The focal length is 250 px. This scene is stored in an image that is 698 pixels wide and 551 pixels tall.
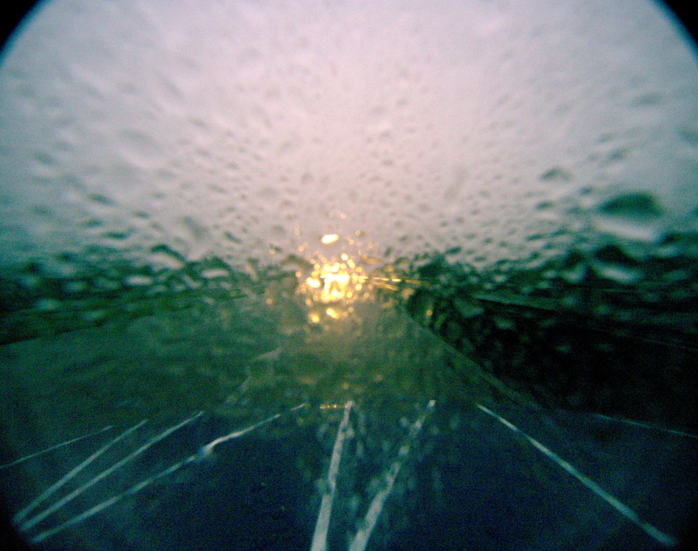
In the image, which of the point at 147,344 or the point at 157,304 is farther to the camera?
the point at 157,304

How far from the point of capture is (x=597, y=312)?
337 cm

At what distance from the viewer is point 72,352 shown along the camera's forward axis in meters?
6.27

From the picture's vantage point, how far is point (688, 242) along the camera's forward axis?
16498 mm

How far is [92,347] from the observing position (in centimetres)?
673

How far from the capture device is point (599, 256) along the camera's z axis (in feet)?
70.2

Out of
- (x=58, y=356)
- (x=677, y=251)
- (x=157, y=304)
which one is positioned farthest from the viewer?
(x=157, y=304)

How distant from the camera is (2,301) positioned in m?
24.3

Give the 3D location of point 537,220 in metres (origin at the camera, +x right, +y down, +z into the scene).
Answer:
(18.93, -5.79, 24.73)

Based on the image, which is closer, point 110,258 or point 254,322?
point 254,322

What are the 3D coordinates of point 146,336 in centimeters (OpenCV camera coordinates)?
(-656, 186, 788)

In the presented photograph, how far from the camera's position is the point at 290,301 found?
1755 cm

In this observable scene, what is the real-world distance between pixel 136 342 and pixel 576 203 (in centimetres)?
3160

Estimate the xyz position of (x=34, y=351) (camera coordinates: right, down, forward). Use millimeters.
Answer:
(-8428, 1949, 6533)

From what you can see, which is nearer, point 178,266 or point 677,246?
point 677,246

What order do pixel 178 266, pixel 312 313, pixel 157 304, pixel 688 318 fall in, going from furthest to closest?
1. pixel 178 266
2. pixel 157 304
3. pixel 312 313
4. pixel 688 318

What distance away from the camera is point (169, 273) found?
183 ft

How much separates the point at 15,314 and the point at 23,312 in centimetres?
203

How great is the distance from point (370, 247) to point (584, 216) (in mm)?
28724

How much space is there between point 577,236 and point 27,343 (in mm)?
34095

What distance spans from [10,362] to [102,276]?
47341mm

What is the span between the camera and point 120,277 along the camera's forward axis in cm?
4232

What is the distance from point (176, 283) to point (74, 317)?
41481 mm
